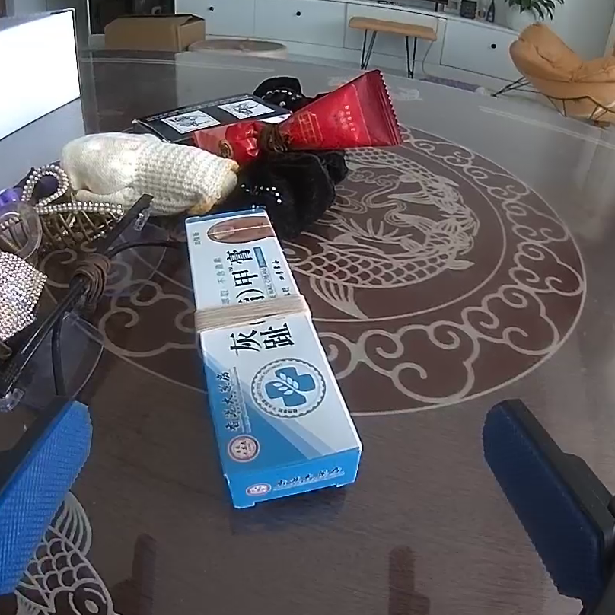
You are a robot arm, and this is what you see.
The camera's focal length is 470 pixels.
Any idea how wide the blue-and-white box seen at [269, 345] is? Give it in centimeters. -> roughly 4.2 cm
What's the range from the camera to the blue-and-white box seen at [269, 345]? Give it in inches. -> 6.4 in from the camera.
